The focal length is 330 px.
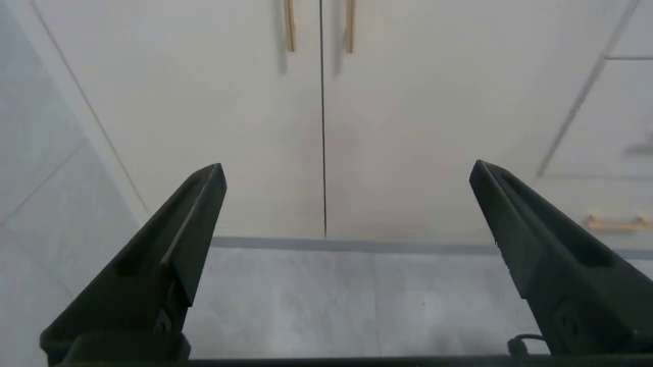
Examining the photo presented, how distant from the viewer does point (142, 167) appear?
0.65 metres

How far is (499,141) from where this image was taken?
0.57 meters

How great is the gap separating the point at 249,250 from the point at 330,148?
41.8 cm

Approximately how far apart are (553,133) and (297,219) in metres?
0.51

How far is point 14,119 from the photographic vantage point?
1.565 feet

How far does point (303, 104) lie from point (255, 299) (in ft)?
1.58

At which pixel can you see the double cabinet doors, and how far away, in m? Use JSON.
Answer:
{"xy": [324, 102], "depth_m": 0.533}

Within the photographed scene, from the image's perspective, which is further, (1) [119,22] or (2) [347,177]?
(2) [347,177]

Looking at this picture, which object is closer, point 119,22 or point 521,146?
point 119,22

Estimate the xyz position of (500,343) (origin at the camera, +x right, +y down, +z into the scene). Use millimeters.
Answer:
(371, 325, 690)

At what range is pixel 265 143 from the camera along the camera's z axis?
1.940 ft

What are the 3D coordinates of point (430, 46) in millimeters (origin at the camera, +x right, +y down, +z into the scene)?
(149, -202, 464)

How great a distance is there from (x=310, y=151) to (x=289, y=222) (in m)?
0.20

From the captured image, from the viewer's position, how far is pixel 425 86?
1.656 feet

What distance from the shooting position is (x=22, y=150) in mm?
490

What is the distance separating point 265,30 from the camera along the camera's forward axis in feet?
1.51

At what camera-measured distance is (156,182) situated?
2.205ft

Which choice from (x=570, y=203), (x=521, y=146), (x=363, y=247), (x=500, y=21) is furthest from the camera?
(x=363, y=247)
